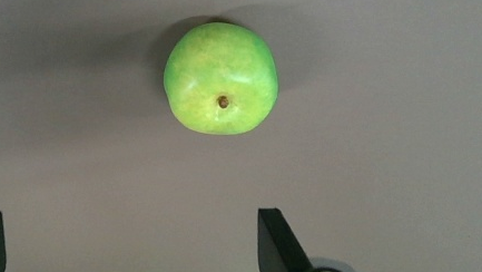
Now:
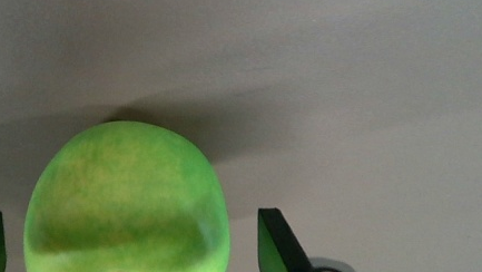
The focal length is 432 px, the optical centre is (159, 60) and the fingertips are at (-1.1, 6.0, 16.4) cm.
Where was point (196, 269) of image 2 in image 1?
[261, 90]
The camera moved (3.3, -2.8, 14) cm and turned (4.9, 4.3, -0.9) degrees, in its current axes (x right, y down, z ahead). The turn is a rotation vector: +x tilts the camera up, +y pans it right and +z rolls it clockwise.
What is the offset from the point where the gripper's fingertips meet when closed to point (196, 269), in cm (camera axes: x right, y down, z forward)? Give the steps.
In image 1: (261, 90)
Lens distortion: small
With the camera's turn undone = (261, 90) rotated by (-4.9, -4.3, 0.9) degrees = (227, 128)
Parallax in y = 128 - 269 = -141 px
Pixels from centre = 128 - 60 = 68 px
Depth = (focal length · move down - pixels from centre · move ahead) / parallax = (432 · (-2.8) - 68 · 14) / (-141) = (-1209.6 - 952) / (-141) = -2161.6 / (-141) = 15.3 cm
Right of the camera = (x - centre x) · depth / focal length = (196 - 159) · 15.3 / 432 = 1.3 cm
Down from the camera = (y - centre y) · depth / focal length = (269 - 60) · 15.3 / 432 = 7.4 cm
From the fingertips = (right, down, depth) - fingertips = (1.3, 7.4, 15.3) - (-1.1, 6.0, 16.4) = (2.4, 1.4, -1.1) cm
If I closed now, would that point be between the fingertips? maybe
